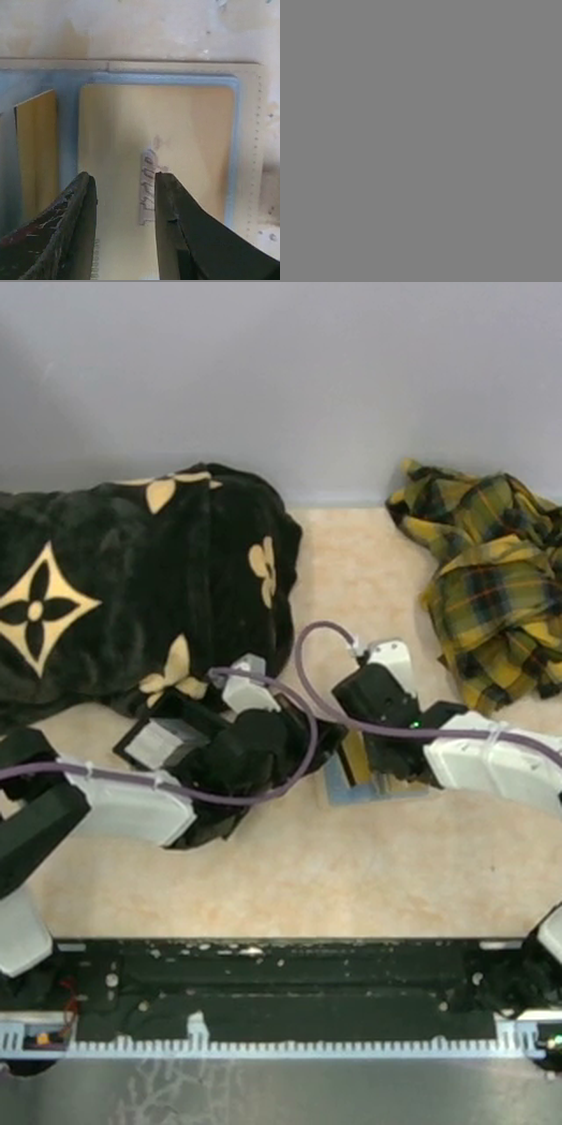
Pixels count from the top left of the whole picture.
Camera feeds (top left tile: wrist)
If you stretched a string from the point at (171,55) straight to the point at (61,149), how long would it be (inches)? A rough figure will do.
about 2 in
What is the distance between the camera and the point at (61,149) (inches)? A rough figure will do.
about 7 in
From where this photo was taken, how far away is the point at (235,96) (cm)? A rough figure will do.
about 17 cm
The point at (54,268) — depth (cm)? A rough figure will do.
about 8 cm
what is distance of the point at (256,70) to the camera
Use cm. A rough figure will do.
about 17 cm
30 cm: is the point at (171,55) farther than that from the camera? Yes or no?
no
